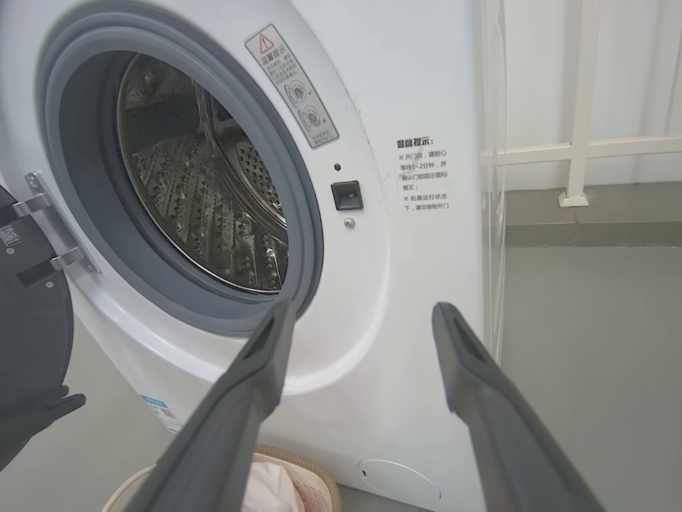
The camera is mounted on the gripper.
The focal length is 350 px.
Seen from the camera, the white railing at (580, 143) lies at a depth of 81.4 centimeters.
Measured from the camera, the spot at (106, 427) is 71.1 centimeters away.
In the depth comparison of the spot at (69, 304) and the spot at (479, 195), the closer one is the spot at (479, 195).
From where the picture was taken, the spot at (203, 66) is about 24.3 centimeters away.
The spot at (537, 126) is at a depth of 86.0 centimeters.
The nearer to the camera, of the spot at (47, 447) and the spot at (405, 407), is the spot at (405, 407).
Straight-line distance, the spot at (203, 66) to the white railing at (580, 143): 90.3 centimeters.
